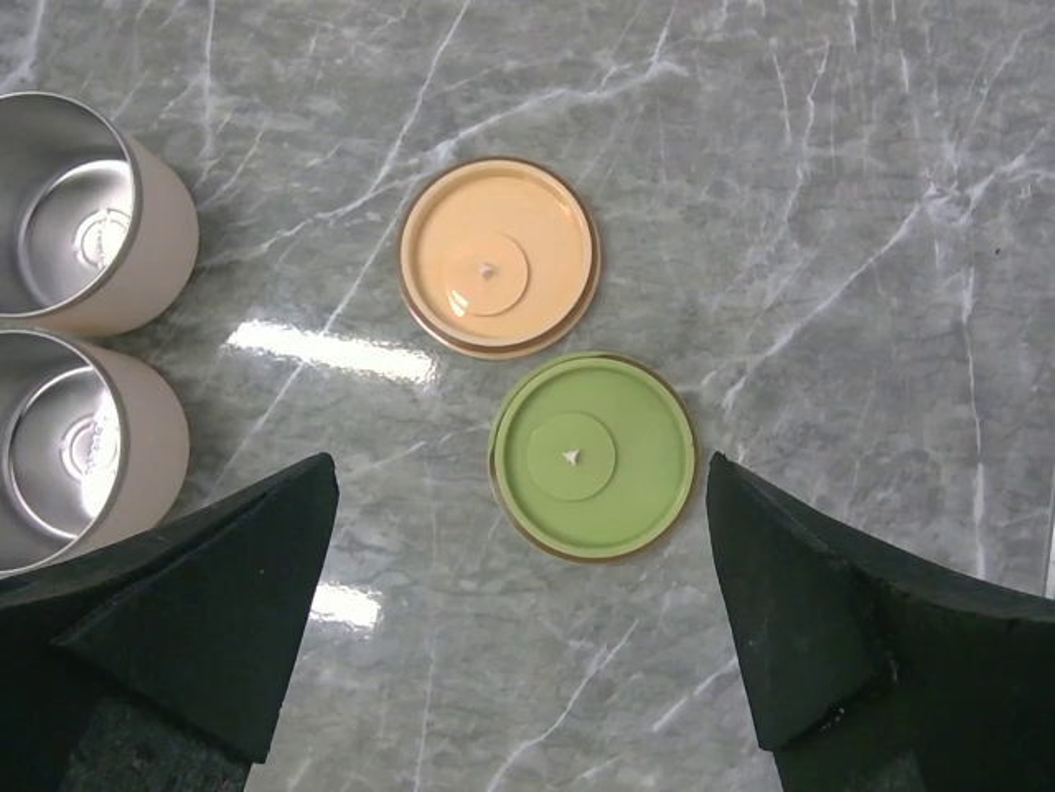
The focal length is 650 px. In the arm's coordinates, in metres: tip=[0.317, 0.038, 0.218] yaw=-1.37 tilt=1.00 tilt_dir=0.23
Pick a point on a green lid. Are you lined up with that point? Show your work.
Green lid: pixel (590, 457)
Going straight down, the gripper lands at: (550, 472)
Error right in the image ≈ 0.021 m
Error up in the image ≈ 0.008 m
Image right, in the arm's axes = (cos(yaw), sin(yaw)) = (cos(-1.37), sin(-1.37)) = (0.199, -0.980)
Image up, in the arm's axes = (-sin(yaw), cos(yaw)) = (0.980, 0.199)
Move = error right * image right + error up * image up = 0.021 * (0.199, -0.980) + 0.008 * (0.980, 0.199) = (0.012, -0.019) m
New position = tip + move = (0.317, 0.038) + (0.012, -0.019) = (0.329, 0.019) m
Length of the move = sqrt(0.012^2 + (-0.019)^2) = 0.022 m
Lined up (within 0.02 m)? 0.022 >= 0.02, so no
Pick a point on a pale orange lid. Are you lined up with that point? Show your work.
Pale orange lid: pixel (498, 256)
Going straight down, the gripper lands at: (550, 472)
Error right in the image ≈ -0.029 m
Error up in the image ≈ 0.118 m
Image right, in the arm's axes = (cos(yaw), sin(yaw)) = (cos(-1.37), sin(-1.37)) = (0.199, -0.980)
Image up, in the arm's axes = (-sin(yaw), cos(yaw)) = (0.980, 0.199)
Move = error right * image right + error up * image up = -0.029 * (0.199, -0.980) + 0.118 * (0.980, 0.199) = (0.110, 0.052) m
New position = tip + move = (0.317, 0.038) + (0.110, 0.052) = (0.427, 0.090) m
Length of the move = sqrt(0.110^2 + 0.052^2) = 0.122 m
Lined up (within 0.02 m)? 0.122 >= 0.02, so no
